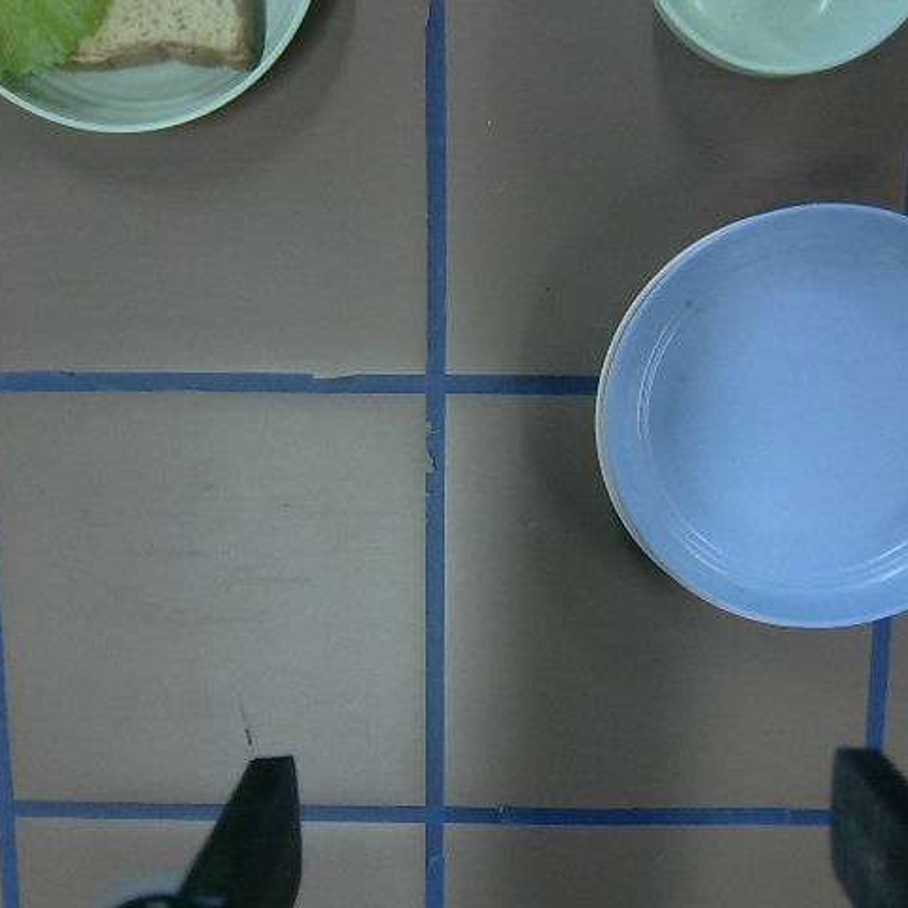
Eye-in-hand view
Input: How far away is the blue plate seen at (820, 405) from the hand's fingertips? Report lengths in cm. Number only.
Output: 34.0
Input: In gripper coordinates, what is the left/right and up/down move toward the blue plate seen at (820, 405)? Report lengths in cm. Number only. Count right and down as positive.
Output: (15.7, -5.3)
